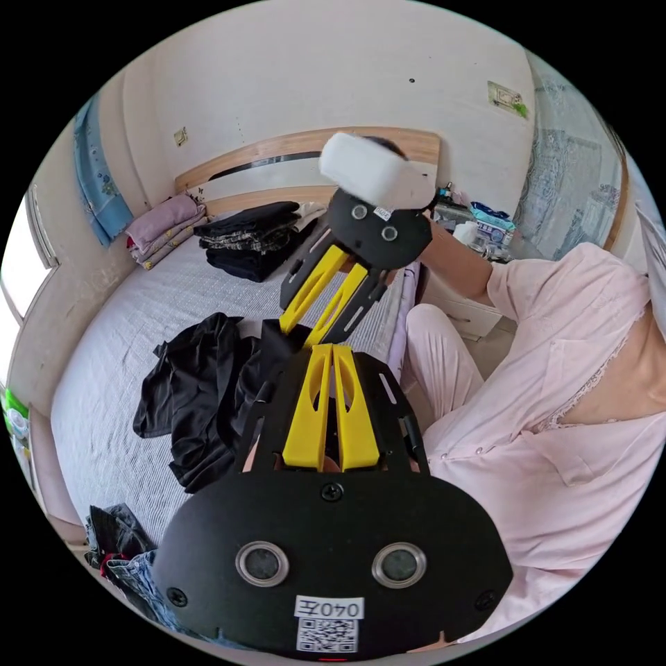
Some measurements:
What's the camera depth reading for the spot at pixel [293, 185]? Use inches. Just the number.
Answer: 45.0
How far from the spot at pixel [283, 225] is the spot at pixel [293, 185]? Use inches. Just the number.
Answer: 25.5
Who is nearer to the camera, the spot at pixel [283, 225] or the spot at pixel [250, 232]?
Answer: spot at pixel [250, 232]
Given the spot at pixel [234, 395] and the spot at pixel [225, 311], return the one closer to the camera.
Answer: spot at pixel [234, 395]
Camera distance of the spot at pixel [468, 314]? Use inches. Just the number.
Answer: 44.3
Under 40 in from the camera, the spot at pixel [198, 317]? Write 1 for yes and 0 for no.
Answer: 1
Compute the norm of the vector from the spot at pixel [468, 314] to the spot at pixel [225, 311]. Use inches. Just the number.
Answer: 55.8
